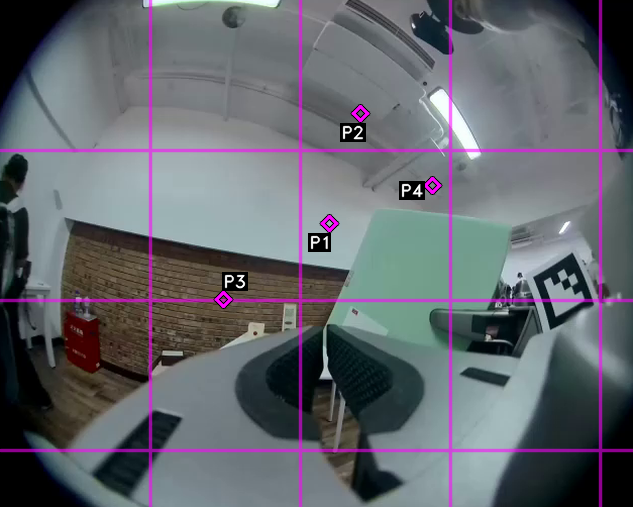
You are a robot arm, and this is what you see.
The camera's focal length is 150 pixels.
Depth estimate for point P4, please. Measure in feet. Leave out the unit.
7.6
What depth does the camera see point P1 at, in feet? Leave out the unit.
5.7
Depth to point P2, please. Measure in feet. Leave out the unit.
4.8
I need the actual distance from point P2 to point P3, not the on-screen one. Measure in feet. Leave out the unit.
8.5
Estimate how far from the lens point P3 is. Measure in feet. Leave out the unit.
4.1
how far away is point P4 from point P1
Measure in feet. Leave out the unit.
7.7
